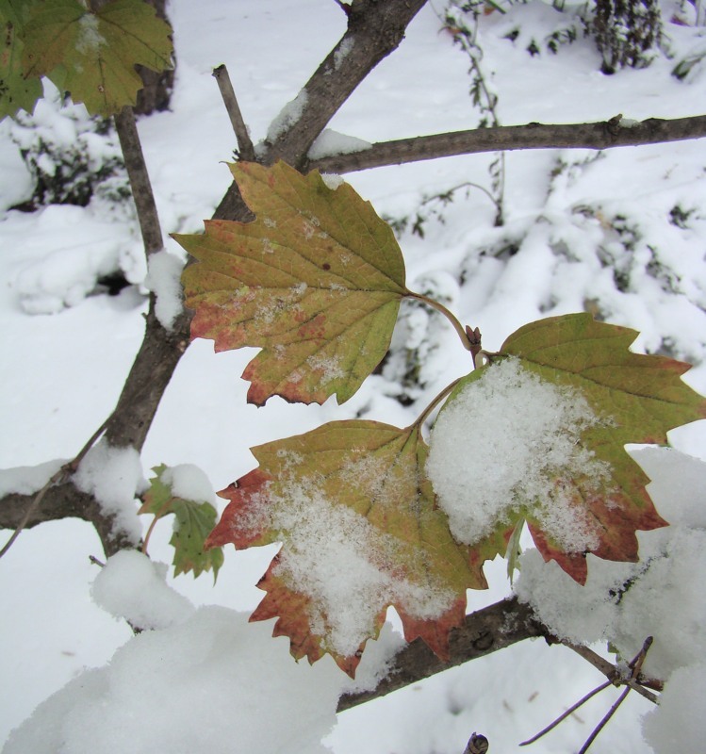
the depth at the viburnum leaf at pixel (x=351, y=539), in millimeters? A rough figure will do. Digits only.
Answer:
210
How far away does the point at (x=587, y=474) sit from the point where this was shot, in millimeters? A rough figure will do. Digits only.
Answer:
200
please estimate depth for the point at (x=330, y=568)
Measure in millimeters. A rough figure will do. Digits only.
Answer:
211
